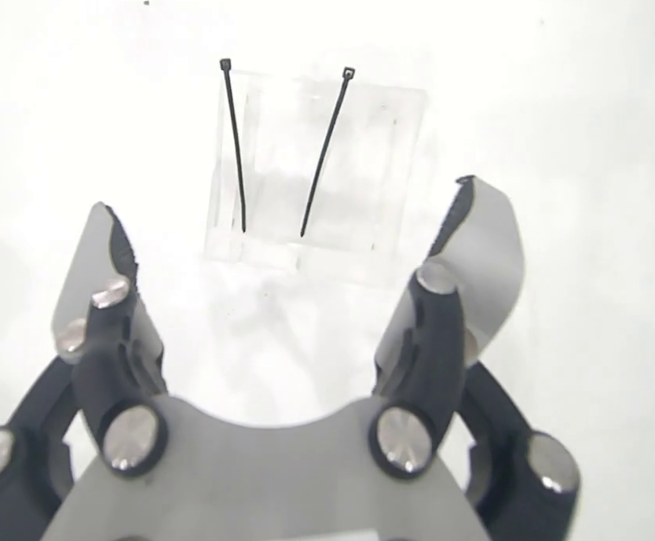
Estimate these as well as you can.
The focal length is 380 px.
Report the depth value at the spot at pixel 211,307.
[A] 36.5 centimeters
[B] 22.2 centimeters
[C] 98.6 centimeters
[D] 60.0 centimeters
B

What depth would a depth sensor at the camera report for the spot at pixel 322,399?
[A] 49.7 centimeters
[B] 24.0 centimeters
B

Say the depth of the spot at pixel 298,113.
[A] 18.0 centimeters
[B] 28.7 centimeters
A

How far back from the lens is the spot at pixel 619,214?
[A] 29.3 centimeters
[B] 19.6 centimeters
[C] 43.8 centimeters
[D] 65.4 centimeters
B

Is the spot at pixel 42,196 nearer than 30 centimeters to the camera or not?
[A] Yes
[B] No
A

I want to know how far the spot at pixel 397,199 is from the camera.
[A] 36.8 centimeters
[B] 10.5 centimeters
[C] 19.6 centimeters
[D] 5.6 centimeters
C

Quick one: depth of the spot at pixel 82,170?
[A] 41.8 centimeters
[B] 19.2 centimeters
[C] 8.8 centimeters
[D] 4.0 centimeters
B

